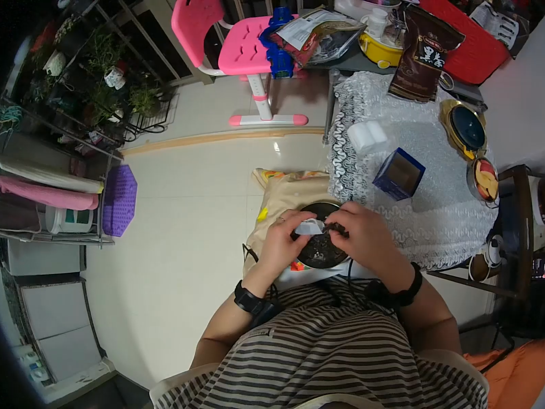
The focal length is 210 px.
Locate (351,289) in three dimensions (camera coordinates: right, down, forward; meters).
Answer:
(0.173, 0.191, 0.417)

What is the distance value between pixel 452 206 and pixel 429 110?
28.8cm

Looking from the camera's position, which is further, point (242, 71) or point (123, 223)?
point (123, 223)

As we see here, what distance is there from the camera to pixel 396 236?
1.315ft

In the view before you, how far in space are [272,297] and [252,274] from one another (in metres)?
0.100

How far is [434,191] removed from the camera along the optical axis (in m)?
0.406

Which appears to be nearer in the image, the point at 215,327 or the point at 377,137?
the point at 215,327

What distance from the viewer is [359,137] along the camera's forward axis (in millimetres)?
408

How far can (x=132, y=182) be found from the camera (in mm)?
1150

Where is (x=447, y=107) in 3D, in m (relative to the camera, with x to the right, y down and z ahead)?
(0.499, -0.292, 0.405)

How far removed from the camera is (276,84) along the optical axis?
1.068 m

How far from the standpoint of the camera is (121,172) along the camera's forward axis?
117.1 cm

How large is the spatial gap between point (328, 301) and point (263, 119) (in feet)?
2.851

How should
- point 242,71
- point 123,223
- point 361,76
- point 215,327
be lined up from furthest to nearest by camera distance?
point 123,223 > point 242,71 > point 361,76 > point 215,327

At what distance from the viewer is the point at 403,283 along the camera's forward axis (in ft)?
0.842

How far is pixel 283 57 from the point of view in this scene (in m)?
0.537

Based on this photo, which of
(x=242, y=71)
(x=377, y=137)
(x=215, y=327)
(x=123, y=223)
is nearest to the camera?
(x=215, y=327)

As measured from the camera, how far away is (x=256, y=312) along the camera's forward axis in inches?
13.89

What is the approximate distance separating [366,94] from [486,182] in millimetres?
423

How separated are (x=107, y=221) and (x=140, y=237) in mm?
319

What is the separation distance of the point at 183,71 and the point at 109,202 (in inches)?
40.37

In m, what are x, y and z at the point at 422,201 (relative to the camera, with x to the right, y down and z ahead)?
(0.356, -0.007, 0.408)
